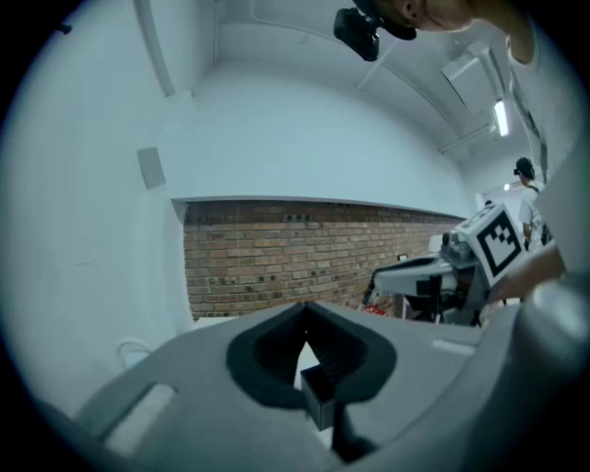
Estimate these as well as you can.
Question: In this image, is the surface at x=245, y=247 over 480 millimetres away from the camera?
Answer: Yes

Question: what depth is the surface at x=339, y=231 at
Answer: 1018 millimetres

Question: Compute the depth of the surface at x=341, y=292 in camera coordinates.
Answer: 968 millimetres

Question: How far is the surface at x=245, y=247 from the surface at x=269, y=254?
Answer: 157 millimetres

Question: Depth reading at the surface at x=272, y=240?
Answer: 879 millimetres

